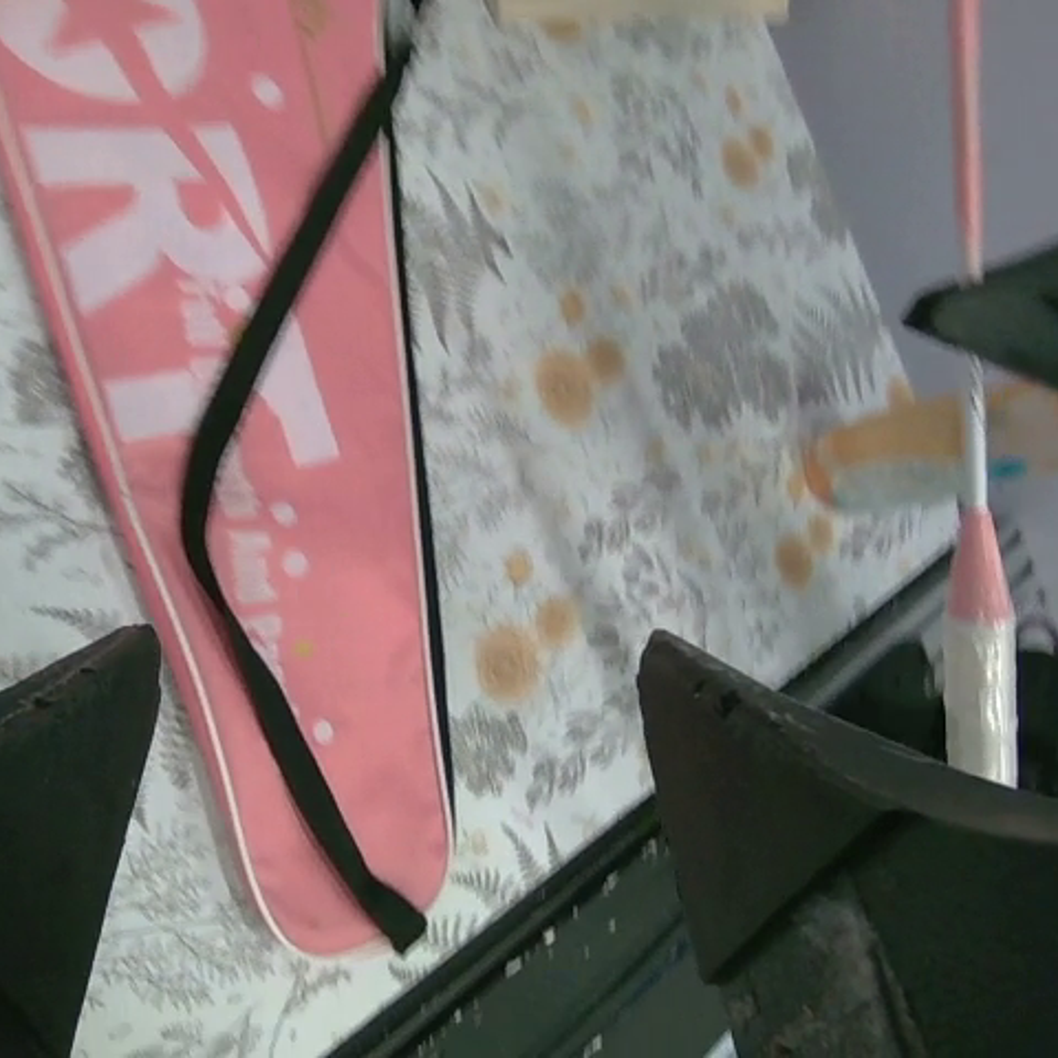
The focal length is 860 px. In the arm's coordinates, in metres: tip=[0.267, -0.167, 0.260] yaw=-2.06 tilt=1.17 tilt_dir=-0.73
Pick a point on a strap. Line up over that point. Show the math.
Strap: at (389, 909)
Going straight down, the gripper lands at: (103, 704)
Error right in the image ~ 0.124 m
Error up in the image ~ -0.086 m
Image right, in the arm's axes = (cos(yaw), sin(yaw)) = (cos(-2.06), sin(-2.06)) = (-0.470, -0.883)
Image up, in the arm's axes = (-sin(yaw), cos(yaw)) = (0.883, -0.470)
Move = error right * image right + error up * image up = 0.124 * (-0.470, -0.883) + (-0.086) * (0.883, -0.470) = (-0.134, -0.069) m
Goal = tip + move = (0.267, -0.167) + (-0.134, -0.069) = (0.133, -0.236) m
Distance to move = sqrt((-0.134)**2 + (-0.069)**2) = 0.151 m
Lined up already (within 0.02 m)? 0.151 >= 0.02, so no
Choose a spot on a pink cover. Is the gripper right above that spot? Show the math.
Pink cover: at (164, 131)
Going straight down, the gripper lands at: (103, 704)
Error right in the image ~ -0.001 m
Error up in the image ~ 0.262 m
Image right, in the arm's axes = (cos(yaw), sin(yaw)) = (cos(-2.06), sin(-2.06)) = (-0.470, -0.883)
Image up, in the arm's axes = (-sin(yaw), cos(yaw)) = (0.883, -0.470)
Move = error right * image right + error up * image up = -0.001 * (-0.470, -0.883) + 0.262 * (0.883, -0.470) = (0.232, -0.122) m
Goal = tip + move = (0.267, -0.167) + (0.232, -0.122) = (0.499, -0.289) m
Distance to move = sqrt(0.232**2 + (-0.122)**2) = 0.262 m
Lined up (within 0.02 m)? 0.262 >= 0.02, so no
